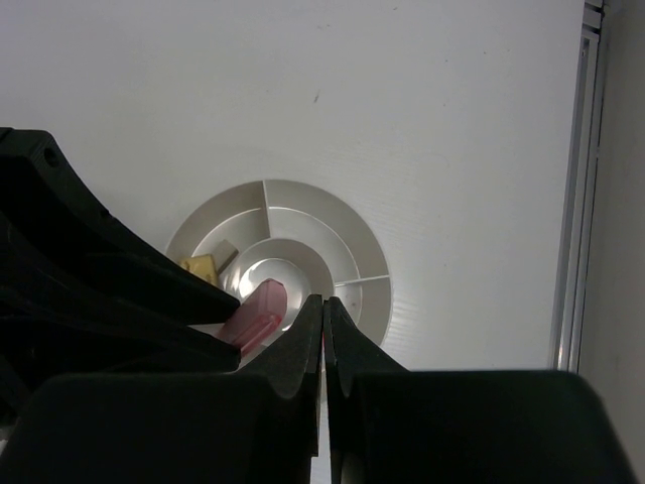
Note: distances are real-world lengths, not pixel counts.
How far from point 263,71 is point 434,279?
0.249 metres

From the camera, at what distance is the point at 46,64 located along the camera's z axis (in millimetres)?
330

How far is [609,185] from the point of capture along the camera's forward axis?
1.438ft

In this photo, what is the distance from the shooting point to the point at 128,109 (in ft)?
1.106

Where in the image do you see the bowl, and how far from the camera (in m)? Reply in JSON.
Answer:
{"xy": [334, 217], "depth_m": 0.267}

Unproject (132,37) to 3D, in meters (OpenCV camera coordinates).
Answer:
(-0.175, -0.185, 0.347)

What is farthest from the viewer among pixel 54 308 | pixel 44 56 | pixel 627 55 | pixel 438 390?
pixel 627 55

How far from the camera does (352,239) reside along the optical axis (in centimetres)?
26.6

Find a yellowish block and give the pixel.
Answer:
(200,266)

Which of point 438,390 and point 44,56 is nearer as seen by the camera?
point 438,390

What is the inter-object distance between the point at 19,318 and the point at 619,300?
1.570ft

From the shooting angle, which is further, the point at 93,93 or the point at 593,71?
the point at 593,71

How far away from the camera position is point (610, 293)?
408 mm

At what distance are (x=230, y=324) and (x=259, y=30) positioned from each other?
29.5 centimetres

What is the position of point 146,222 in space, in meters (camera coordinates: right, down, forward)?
(-0.152, -0.020, 0.326)

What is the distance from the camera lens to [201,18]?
36.1cm

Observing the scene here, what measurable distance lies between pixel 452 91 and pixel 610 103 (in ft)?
0.703

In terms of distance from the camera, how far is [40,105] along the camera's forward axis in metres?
0.324

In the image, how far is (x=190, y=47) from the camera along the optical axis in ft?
1.166
